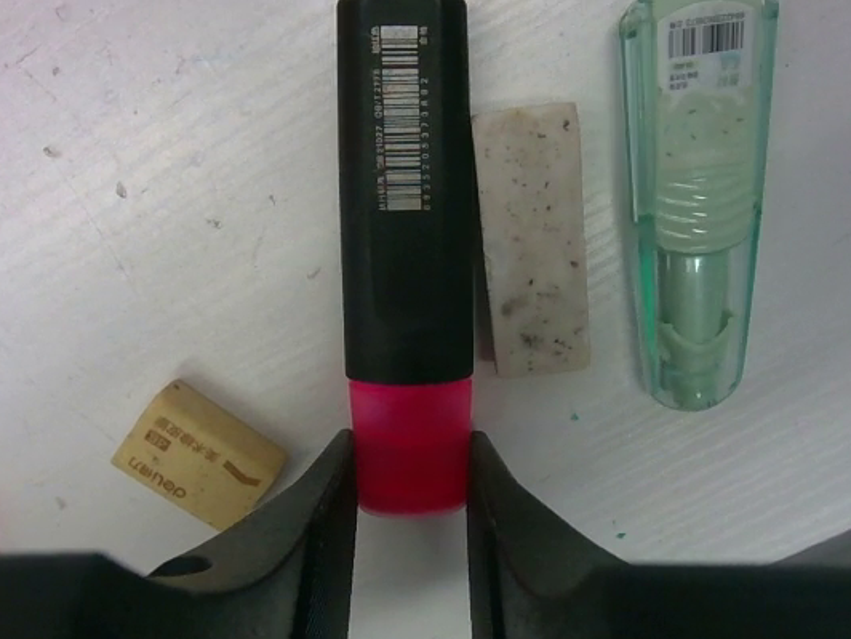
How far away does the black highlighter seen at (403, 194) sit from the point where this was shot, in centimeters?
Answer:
11.8 cm
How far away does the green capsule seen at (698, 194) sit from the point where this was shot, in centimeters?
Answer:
12.1 cm
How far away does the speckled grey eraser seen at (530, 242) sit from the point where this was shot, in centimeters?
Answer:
12.6 cm
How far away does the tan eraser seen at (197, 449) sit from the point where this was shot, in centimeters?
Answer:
13.9 cm
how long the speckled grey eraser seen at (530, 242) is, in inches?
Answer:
2.1 in
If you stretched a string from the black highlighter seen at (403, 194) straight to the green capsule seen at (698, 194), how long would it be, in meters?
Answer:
0.057 m
